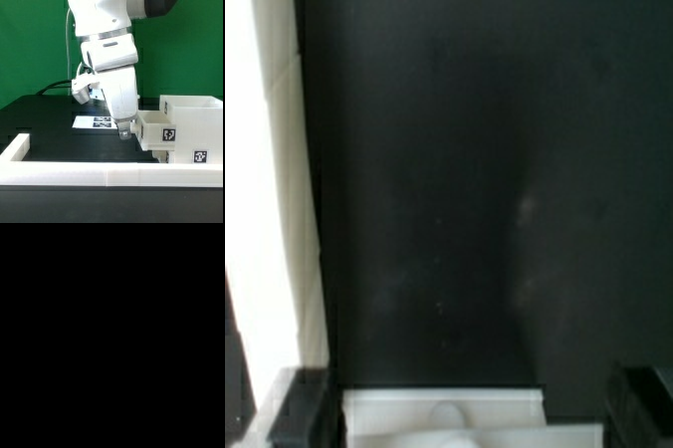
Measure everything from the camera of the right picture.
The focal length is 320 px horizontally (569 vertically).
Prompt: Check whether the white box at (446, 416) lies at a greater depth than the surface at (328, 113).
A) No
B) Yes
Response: B)

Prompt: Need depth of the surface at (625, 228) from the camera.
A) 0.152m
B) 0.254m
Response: A)

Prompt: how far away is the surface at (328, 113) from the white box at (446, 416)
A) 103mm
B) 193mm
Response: A)

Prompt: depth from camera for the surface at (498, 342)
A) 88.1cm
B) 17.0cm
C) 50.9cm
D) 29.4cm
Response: B)

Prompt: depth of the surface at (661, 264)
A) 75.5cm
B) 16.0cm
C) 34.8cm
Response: B)

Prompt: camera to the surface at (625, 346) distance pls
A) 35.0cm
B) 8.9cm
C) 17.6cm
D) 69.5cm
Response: C)

